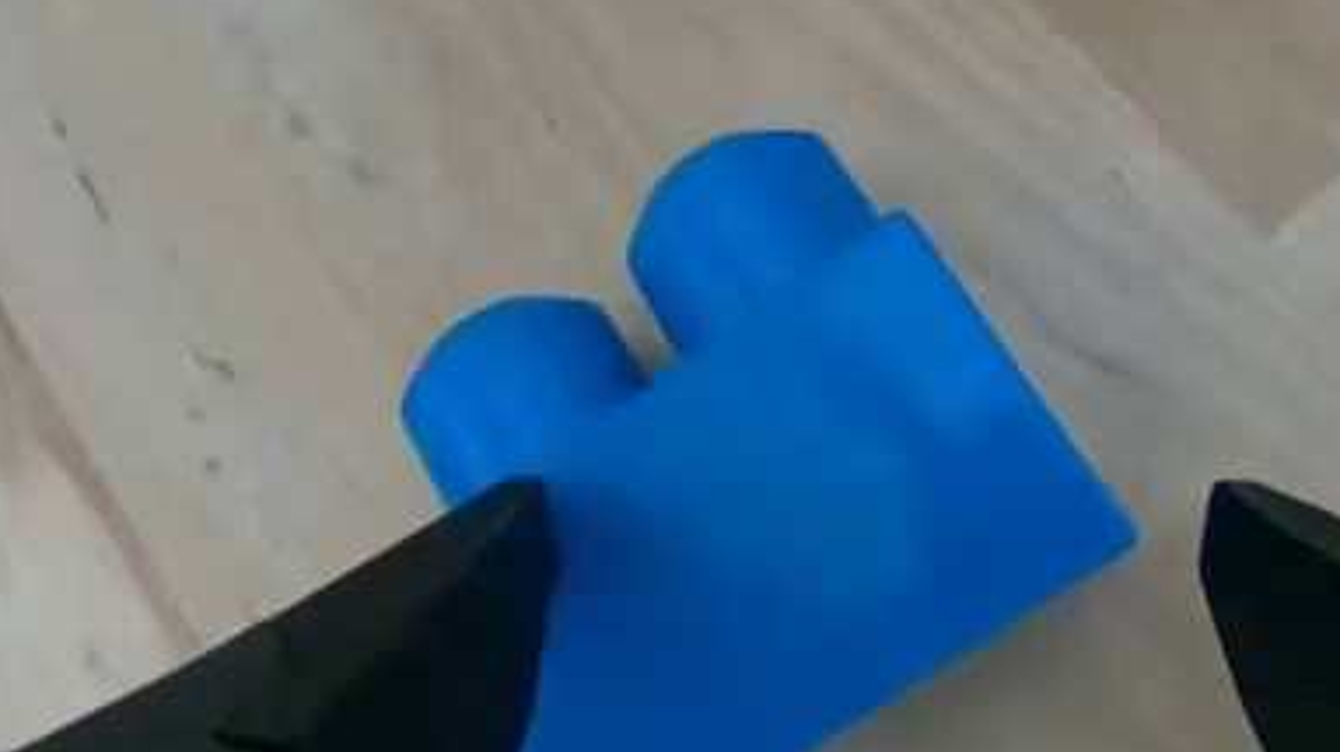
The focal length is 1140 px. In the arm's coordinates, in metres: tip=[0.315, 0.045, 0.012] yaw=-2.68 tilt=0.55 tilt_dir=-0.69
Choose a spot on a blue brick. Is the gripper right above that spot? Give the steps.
Blue brick: pixel (767, 505)
Spot straight below the gripper: (883, 528)
Offset right in the image ≈ -0.010 m
Offset up in the image ≈ 0.003 m
Image right, in the arm's axes = (cos(yaw), sin(yaw)) = (cos(-2.68), sin(-2.68)) = (-0.895, -0.445)
Image up, in the arm's axes = (-sin(yaw), cos(yaw)) = (0.445, -0.895)
Move = offset right × image right + offset up × image up = -0.010 × (-0.895, -0.445) + 0.003 × (0.445, -0.895) = (0.010, 0.002) m
New position = tip + move = (0.315, 0.045) + (0.010, 0.002) = (0.325, 0.047) m
Distance to move = √(0.010² + 0.002²) = 0.010 m
Lined up (within 0.02 m)? 0.010 < 0.02, so yes
